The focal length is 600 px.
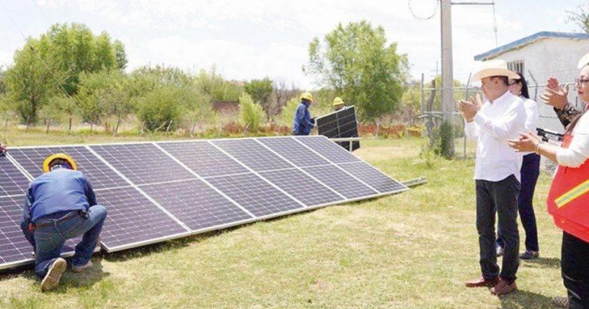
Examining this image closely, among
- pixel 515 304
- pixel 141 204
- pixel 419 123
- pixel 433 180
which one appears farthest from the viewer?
pixel 419 123

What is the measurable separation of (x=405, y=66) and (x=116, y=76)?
73.6 ft

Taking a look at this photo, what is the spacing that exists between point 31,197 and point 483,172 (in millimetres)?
4213

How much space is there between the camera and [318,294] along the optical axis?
537cm

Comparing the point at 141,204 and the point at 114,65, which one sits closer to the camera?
the point at 141,204

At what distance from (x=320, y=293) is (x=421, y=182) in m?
6.82

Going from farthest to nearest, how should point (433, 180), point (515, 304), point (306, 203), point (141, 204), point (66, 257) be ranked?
1. point (433, 180)
2. point (306, 203)
3. point (141, 204)
4. point (66, 257)
5. point (515, 304)

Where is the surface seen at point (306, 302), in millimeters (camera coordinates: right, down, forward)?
(108, 1289, 5168)

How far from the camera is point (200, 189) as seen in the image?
8.24 metres

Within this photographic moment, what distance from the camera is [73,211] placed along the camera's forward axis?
18.5ft

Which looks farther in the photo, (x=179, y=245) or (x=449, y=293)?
(x=179, y=245)

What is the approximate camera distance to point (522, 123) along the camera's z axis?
4951mm

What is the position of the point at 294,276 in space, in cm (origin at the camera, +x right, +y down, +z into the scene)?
(0, 121, 591)

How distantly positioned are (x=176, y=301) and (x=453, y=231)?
4.10 meters

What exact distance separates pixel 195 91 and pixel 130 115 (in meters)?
4.80

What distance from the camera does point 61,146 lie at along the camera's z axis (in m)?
8.15

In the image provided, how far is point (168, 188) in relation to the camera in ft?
26.0

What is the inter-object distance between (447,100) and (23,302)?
14022 millimetres

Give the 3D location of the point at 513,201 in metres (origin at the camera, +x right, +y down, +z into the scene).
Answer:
(1.88, 0.40, 5.07)

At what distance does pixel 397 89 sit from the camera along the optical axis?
138 feet

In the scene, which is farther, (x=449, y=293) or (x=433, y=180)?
(x=433, y=180)

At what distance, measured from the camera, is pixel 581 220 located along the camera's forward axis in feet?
11.6

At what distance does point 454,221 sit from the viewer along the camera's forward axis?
8.50 meters
